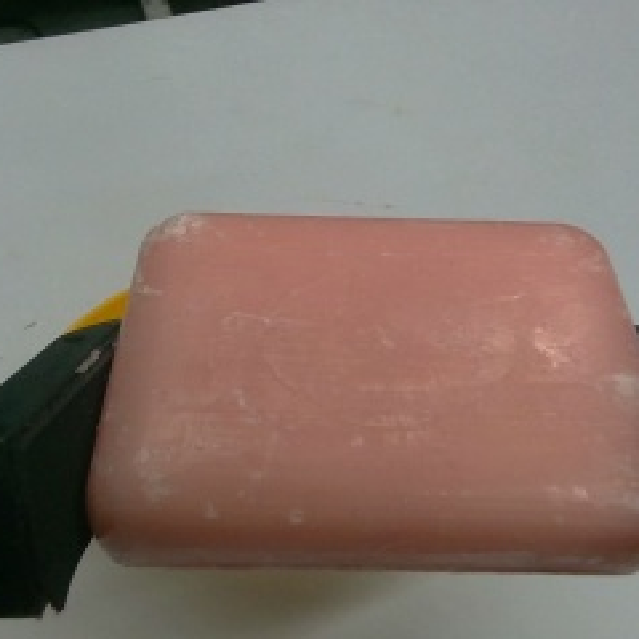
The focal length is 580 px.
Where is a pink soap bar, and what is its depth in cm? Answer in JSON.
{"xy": [384, 408], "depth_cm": 7.3}
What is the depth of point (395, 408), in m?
0.07
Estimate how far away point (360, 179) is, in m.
0.28
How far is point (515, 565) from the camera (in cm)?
6.9
